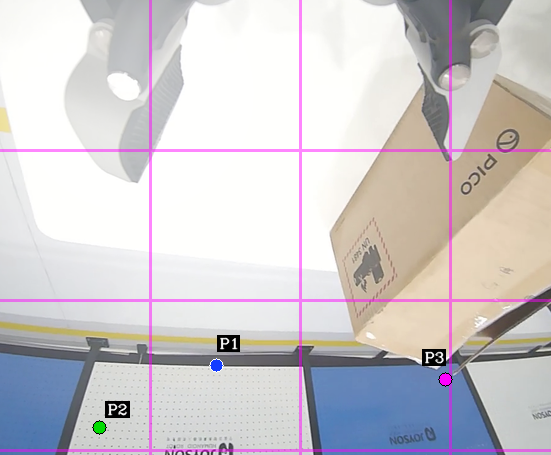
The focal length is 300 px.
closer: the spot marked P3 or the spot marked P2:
the spot marked P2
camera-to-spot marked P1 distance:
7.6 feet
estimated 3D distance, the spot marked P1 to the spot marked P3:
6.4 feet
